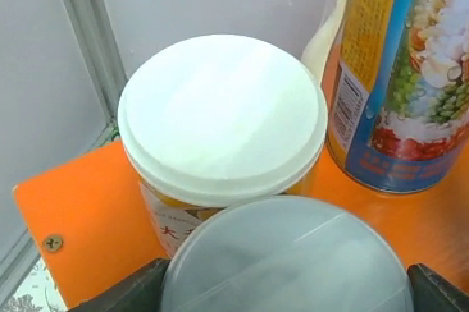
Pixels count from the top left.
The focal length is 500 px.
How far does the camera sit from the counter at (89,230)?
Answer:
about 21.1 cm
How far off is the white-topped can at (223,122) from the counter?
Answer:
about 9.4 cm
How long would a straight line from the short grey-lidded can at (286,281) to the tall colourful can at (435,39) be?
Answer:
about 8.9 cm
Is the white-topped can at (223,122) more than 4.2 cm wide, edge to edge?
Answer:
yep
